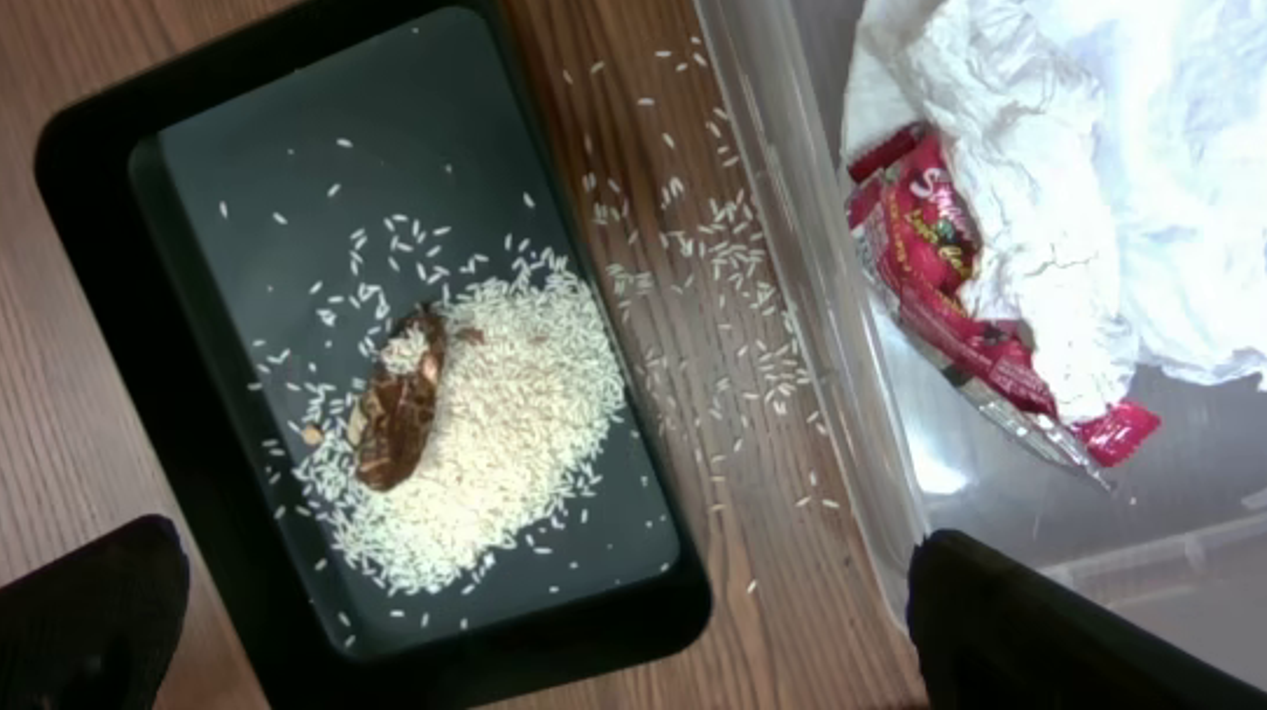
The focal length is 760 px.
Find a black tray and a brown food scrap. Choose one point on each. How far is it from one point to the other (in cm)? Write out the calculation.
Black tray: pixel (370, 68), depth: about 29.6 cm
Brown food scrap: pixel (396, 407), depth: about 29.4 cm
Difference across the image: about 13.2 cm
Depth difference = 29.6 - 29.4 = 0.2 cm
Straight-line distance = sqrt(difference across the image^2 + depth difference^2) = sqrt(13.2^2 + 0.2^2) = 13.2 cm
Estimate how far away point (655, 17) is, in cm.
28.6
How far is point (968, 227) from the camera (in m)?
0.262
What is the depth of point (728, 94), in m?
0.287
